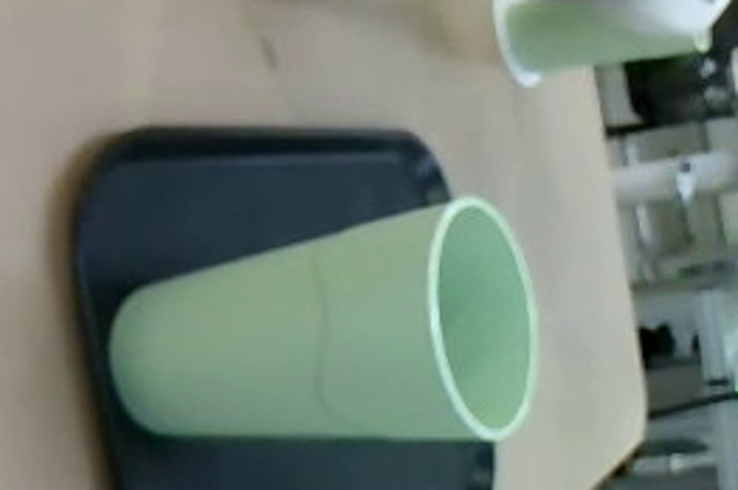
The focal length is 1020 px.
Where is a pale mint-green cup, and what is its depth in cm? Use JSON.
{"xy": [392, 328], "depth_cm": 33.2}
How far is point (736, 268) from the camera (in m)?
2.208
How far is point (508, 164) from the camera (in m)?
0.808
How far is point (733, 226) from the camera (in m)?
2.740
